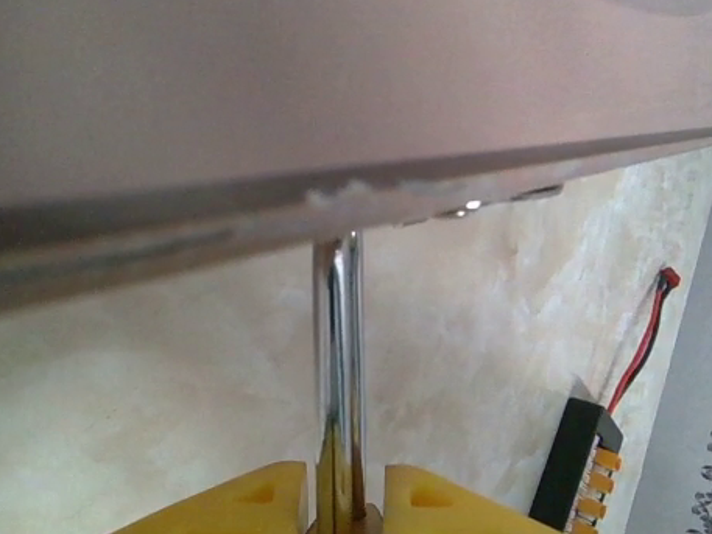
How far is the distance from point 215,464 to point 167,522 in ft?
0.244

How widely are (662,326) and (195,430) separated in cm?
46.8

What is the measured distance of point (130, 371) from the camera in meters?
0.122

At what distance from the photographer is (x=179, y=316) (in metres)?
0.129

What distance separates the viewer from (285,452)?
0.163 meters

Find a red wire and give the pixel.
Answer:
(647, 340)

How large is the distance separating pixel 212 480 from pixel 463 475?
13.8 centimetres

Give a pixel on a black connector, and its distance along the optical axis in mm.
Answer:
(578, 460), 327 mm

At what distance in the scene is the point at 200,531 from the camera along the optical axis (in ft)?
0.231

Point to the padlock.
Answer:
(341, 347)

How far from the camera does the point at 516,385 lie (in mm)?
280

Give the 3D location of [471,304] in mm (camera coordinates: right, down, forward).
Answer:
(43, 14, 232)

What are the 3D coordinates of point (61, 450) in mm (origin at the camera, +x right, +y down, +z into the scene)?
(-55, 35, 112)

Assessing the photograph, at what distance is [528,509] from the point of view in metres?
0.324

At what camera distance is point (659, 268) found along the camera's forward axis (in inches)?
18.03

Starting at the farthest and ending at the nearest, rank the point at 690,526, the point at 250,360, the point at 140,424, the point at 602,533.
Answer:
the point at 690,526 > the point at 602,533 > the point at 250,360 > the point at 140,424

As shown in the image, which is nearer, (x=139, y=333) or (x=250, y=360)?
(x=139, y=333)

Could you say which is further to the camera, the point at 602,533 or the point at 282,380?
the point at 602,533

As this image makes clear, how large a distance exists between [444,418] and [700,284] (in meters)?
0.513

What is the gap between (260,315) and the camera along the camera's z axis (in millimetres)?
147
